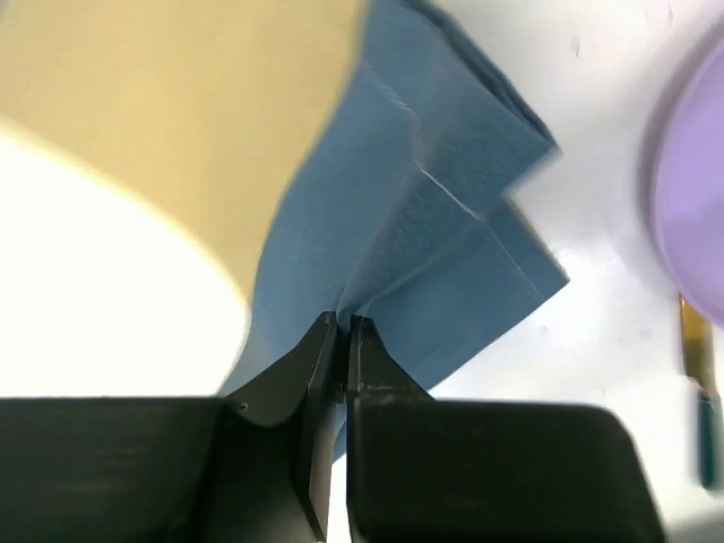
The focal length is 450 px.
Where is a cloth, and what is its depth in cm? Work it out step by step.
Location: (444, 253)
Opposite edges: (292, 183), (546, 297)
Size in the image = √((546 − 292)² + (297 − 183)²) = 278 px
Real size ≈ 16.8 cm
Depth = focal length × real size / size in the image = 450 × 16.8 / 278 = 27.2 cm
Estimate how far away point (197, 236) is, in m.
0.263
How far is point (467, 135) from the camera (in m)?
0.228
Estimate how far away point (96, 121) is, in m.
0.244
